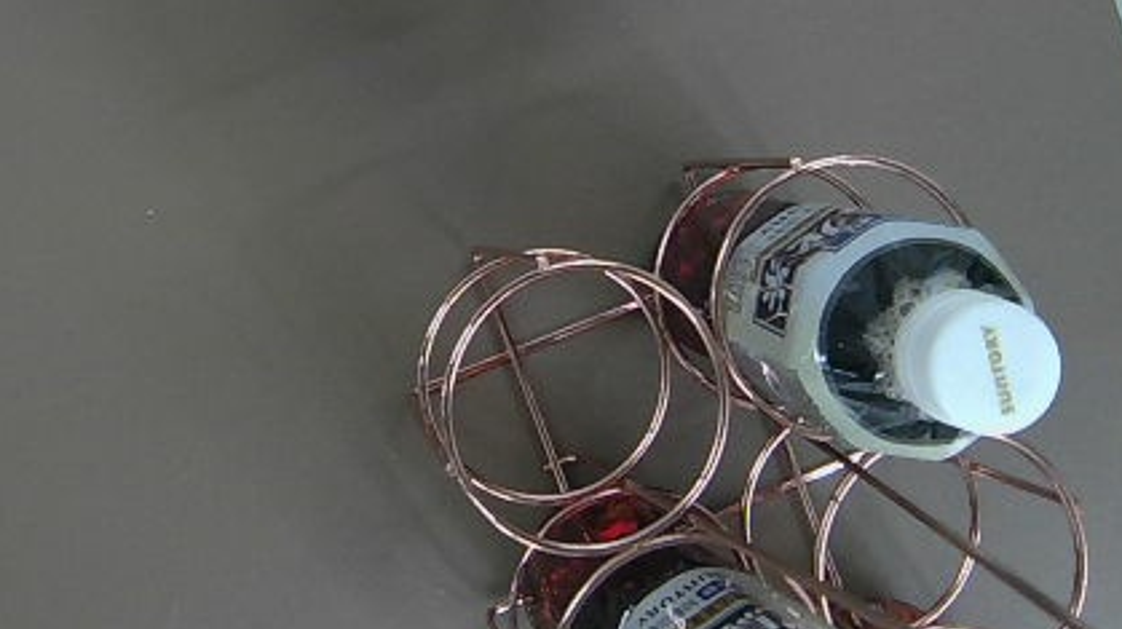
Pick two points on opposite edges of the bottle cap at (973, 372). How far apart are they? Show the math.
Real size ≈ 2.9 cm
Edge pixels: (956, 423), (998, 299)
Size in the image = √((998 - 956)² + (423 - 299)²) = 131 px
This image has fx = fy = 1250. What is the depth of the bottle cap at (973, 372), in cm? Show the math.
Depth = focal length × real size / size in the image = 1250 × 2.9 / 131 = 27.7 cm
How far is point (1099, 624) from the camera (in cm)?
50.4
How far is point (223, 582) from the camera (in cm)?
47.2
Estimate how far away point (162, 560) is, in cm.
47.0
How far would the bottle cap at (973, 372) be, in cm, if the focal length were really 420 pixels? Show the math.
Depth = focal length × real size / size in the image = 420 × 2.9 / 131 = 9.3 cm
